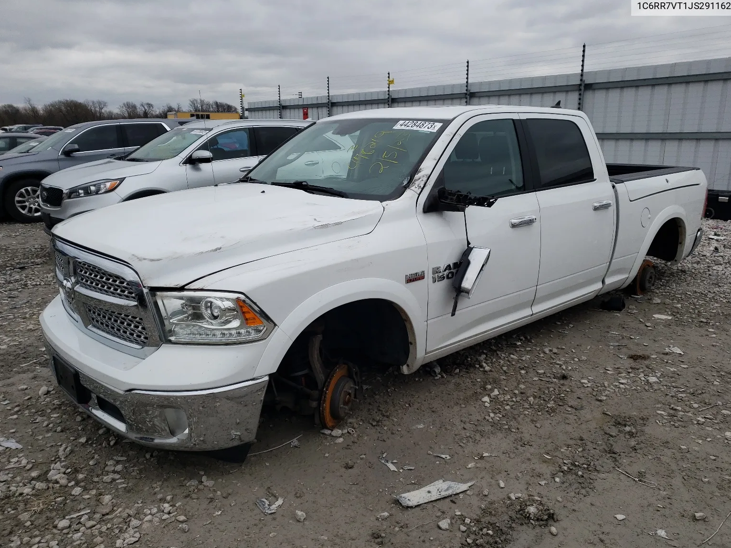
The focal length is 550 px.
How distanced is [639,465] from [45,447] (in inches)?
129

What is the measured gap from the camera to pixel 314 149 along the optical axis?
13.4 ft

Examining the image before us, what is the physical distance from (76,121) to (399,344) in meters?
54.9

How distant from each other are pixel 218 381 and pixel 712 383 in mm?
3457

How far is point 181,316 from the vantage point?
249cm

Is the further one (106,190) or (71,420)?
(106,190)

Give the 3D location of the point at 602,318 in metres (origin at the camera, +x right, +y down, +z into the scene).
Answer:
(2.24, 0.42, 5.21)

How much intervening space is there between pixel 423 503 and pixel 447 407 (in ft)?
3.20

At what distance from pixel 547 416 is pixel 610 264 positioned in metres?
1.88

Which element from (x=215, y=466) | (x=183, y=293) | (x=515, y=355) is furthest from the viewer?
(x=515, y=355)

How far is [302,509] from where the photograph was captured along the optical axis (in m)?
2.63

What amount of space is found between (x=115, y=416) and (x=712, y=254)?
771cm

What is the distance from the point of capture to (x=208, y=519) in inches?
100

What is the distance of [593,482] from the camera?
2.85 m

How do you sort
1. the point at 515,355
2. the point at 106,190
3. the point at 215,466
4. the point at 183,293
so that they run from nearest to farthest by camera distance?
the point at 183,293 < the point at 215,466 < the point at 515,355 < the point at 106,190

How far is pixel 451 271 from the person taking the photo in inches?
133

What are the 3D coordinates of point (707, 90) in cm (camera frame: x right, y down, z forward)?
(626, -336, 1014)

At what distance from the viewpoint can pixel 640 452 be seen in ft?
10.2

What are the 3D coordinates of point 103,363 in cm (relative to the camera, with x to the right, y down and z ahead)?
(-125, 43, 261)

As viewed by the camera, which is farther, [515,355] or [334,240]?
[515,355]

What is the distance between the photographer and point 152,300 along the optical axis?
2491 millimetres

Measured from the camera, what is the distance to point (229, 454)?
276 centimetres

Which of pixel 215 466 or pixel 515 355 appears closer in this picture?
pixel 215 466
